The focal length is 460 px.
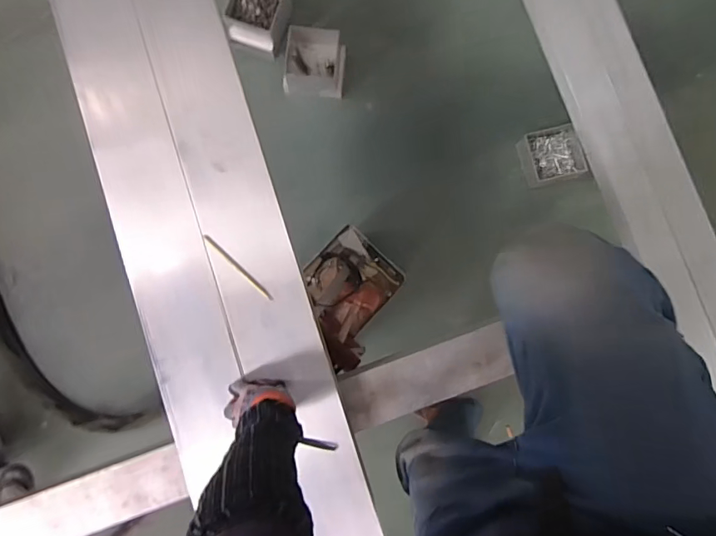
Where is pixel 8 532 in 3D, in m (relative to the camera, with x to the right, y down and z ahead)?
(-0.646, 0.489, 0.857)

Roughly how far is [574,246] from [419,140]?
1076 millimetres

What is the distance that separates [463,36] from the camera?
4.582ft

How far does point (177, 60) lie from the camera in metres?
0.859

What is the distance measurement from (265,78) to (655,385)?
1331mm

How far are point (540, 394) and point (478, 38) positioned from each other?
4.059 ft

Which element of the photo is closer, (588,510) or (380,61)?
(588,510)

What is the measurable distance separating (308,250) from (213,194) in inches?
26.52

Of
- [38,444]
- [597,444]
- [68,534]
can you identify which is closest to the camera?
[597,444]

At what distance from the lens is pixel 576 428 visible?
0.435m

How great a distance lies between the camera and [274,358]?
2.709ft

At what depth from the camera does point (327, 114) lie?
1.457 m

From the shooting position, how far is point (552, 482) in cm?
45.8

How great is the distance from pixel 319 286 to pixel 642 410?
984 mm

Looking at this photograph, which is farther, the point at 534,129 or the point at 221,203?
the point at 534,129

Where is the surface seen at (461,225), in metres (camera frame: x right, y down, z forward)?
(0.324, -0.134, 1.449)

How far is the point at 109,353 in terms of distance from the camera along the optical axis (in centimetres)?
135.0

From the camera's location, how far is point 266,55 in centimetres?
140.3

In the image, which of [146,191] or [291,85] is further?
[291,85]

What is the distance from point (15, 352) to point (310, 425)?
109.4 cm

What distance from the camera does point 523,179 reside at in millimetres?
1414

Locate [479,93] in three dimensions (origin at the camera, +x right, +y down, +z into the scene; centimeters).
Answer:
(37.0, -52.9, 140.5)

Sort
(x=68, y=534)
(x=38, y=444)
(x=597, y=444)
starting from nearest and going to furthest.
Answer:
(x=597, y=444) < (x=68, y=534) < (x=38, y=444)
